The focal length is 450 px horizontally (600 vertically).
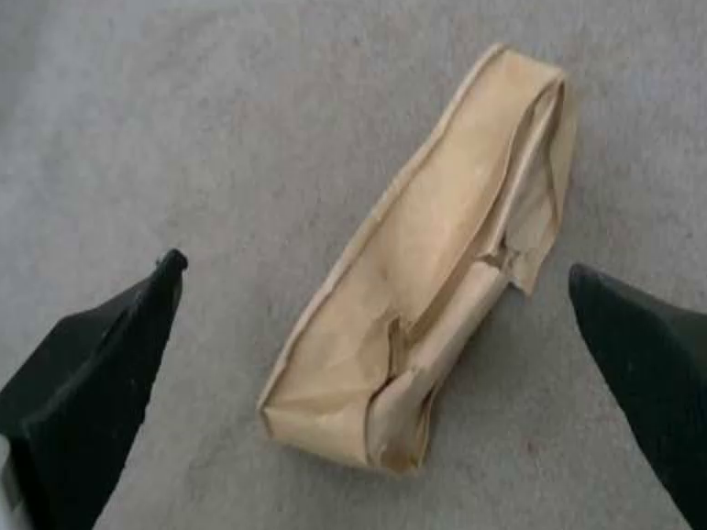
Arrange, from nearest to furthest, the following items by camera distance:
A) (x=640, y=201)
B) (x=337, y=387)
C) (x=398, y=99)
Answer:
(x=337, y=387) < (x=640, y=201) < (x=398, y=99)

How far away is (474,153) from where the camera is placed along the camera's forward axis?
19.7 centimetres

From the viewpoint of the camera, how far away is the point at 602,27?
0.263 metres

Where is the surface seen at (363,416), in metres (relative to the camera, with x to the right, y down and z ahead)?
(0.004, 0.046, 0.181)

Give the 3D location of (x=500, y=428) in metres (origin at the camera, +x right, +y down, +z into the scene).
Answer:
(0.069, 0.057, 0.210)

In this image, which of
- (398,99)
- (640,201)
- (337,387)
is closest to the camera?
(337,387)

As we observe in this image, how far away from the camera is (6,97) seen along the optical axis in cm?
39.2

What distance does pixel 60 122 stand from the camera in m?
0.362

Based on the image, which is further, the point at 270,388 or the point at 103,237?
the point at 103,237

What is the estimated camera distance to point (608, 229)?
0.743 ft

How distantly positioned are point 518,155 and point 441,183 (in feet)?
0.108

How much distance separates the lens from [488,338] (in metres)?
0.224

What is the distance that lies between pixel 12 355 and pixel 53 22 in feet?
0.792

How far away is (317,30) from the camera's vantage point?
0.319 metres

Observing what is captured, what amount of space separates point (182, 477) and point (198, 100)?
19.8cm

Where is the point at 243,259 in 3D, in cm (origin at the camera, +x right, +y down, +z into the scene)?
(-6.7, -0.3, 27.6)

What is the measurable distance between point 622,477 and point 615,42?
0.585ft

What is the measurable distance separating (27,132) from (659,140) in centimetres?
45.0

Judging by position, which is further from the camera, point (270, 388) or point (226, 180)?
point (226, 180)

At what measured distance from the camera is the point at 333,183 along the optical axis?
0.908 feet

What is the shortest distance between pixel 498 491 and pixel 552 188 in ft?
0.353

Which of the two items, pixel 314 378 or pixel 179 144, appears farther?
pixel 179 144

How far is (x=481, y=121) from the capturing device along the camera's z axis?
20.1 cm
